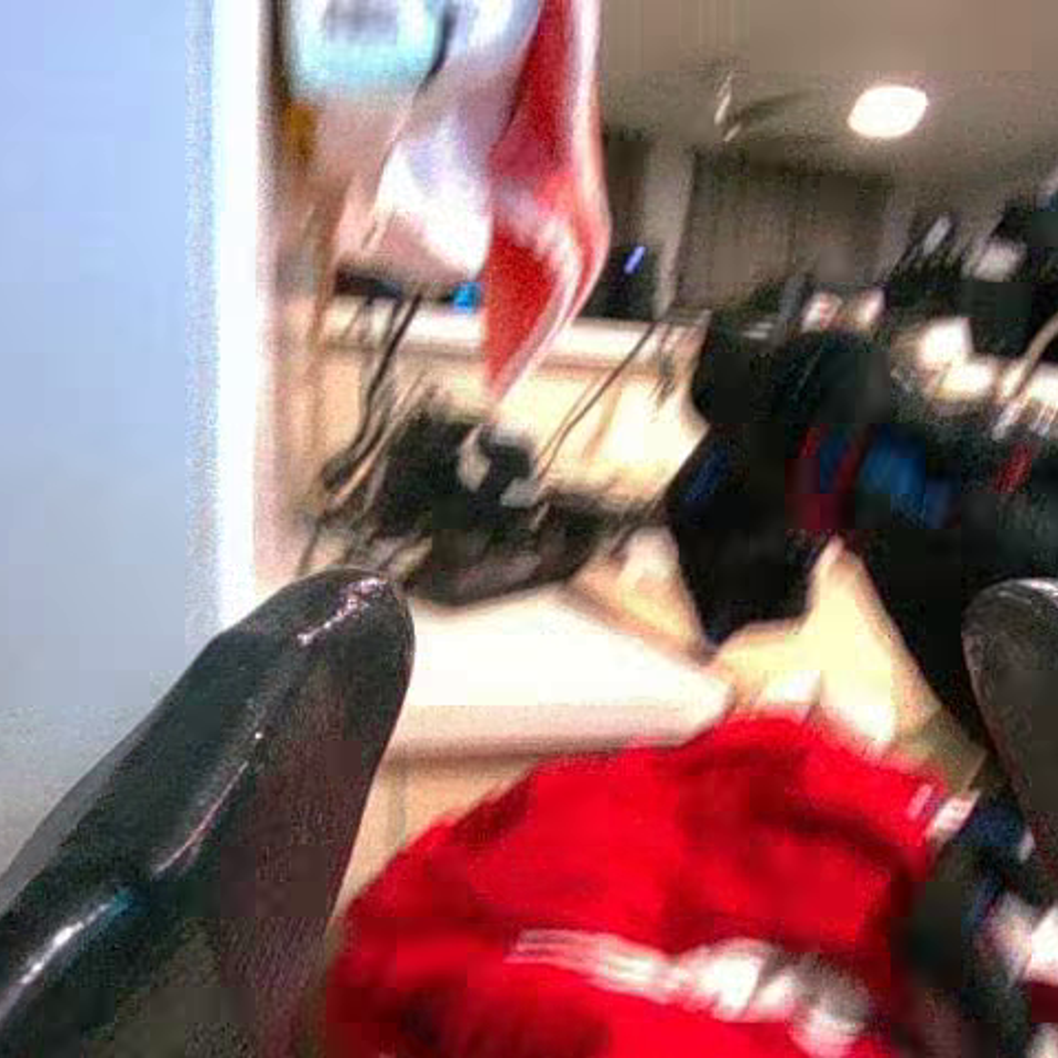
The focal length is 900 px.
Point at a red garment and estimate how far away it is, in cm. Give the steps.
Pixel: (547, 159)
Edge pixels: (493, 193), (605, 203)
Size in pixels = sqrt((605 - 493)^2 + (203 - 193)^2) = 112 px
True size ≈ 4.6 cm
Distance from the camera = focal length * true size / size in pixels = 900 * 4.6 / 112 = 37.0 cm
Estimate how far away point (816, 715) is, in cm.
51.7
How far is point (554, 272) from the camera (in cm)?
38.0
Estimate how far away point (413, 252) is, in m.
0.345
